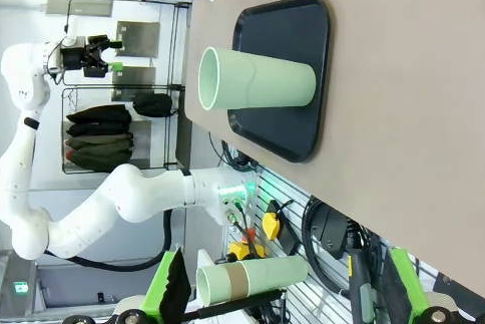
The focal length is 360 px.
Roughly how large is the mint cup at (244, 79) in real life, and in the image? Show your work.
Actual span ≈ 17.4 cm
Endpoints: (197, 79), (315, 79)
Span in the image = 315 − 197 = 118 px
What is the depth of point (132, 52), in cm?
398.0
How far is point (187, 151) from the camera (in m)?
4.294
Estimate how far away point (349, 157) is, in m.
0.479
